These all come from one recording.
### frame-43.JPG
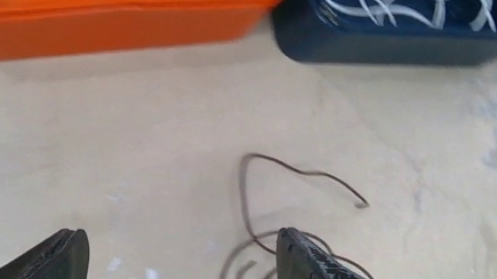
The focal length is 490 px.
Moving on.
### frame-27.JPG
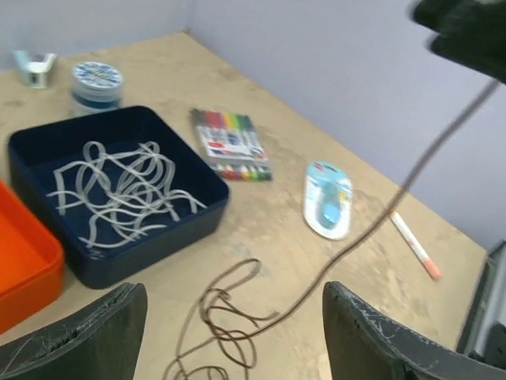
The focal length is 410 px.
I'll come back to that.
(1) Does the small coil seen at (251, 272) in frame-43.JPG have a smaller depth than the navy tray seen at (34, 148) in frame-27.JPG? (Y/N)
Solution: Y
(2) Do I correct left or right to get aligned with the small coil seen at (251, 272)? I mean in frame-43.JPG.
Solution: right
